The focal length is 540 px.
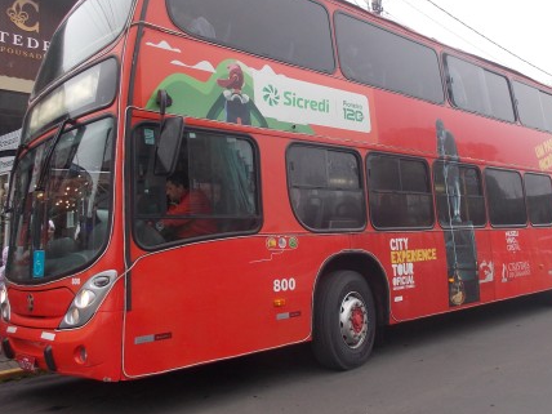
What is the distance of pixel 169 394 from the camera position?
5.65 m

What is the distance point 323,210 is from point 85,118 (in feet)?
8.54

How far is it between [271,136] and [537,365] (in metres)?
3.94

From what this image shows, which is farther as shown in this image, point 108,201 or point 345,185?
point 345,185

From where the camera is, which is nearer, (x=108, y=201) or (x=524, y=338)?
(x=108, y=201)

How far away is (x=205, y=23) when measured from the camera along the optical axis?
534 centimetres

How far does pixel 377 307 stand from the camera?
6664 mm

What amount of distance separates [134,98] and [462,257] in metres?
5.21

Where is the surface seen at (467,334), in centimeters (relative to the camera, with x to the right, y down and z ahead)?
(287, 191, 801)

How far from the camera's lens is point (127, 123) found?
4.60 meters

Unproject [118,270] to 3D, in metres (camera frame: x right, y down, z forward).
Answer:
(-1.24, 0.49, 4.42)

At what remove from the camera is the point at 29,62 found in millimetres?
15324

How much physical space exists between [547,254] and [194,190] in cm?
739

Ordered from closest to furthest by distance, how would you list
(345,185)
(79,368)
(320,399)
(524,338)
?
(79,368)
(320,399)
(345,185)
(524,338)

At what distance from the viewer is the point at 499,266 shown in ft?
27.5

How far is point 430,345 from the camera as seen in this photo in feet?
24.3

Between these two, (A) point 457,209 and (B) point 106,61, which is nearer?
(B) point 106,61

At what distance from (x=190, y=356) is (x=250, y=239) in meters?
1.20

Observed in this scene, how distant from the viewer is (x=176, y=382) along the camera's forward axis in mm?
6076

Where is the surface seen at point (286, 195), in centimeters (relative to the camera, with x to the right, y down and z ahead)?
(12, -12, 568)

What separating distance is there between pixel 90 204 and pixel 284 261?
194cm

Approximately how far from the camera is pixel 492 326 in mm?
8551

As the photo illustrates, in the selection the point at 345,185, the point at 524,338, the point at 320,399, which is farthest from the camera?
the point at 524,338
